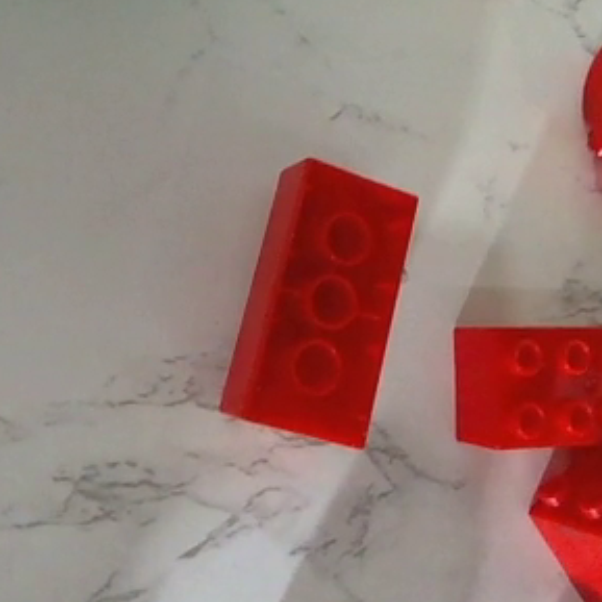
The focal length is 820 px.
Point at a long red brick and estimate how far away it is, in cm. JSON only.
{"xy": [321, 301], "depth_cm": 19.7}
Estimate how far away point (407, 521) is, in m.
0.218
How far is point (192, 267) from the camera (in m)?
0.207
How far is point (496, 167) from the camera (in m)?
0.245
